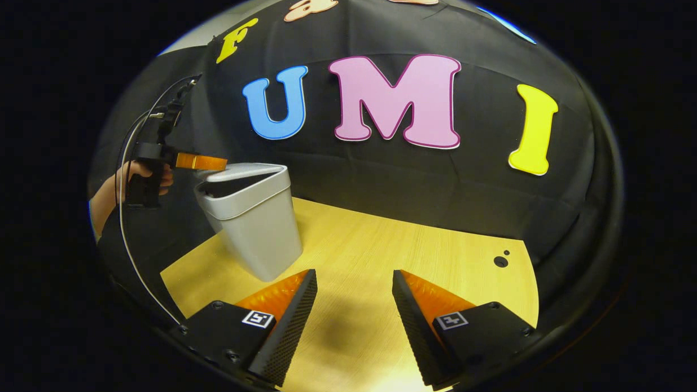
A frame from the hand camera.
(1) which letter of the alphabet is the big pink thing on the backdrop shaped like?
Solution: the letter m
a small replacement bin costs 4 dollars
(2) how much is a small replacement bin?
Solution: 4 dollars
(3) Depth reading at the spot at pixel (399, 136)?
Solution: roughly 46.9 cm
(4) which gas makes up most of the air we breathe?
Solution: nitrogen
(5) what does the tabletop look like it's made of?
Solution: light wood
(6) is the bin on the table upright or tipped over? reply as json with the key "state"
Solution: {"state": "upright"}
